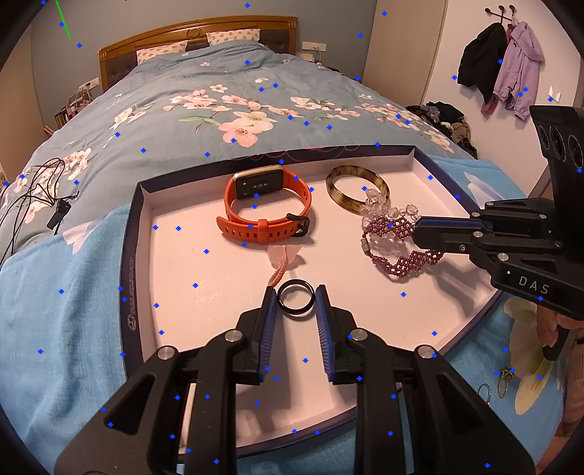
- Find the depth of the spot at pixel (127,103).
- 525 millimetres
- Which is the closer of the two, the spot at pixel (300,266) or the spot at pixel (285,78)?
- the spot at pixel (300,266)
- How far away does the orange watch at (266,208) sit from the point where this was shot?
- 177 millimetres
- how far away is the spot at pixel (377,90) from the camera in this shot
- 1888 millimetres
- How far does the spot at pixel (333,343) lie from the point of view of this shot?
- 75 millimetres
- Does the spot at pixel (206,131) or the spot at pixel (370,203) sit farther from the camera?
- the spot at pixel (206,131)
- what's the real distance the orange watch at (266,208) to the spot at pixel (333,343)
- 124 millimetres
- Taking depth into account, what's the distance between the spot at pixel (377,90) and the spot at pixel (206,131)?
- 2285 millimetres
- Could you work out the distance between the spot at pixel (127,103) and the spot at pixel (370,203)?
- 870 millimetres
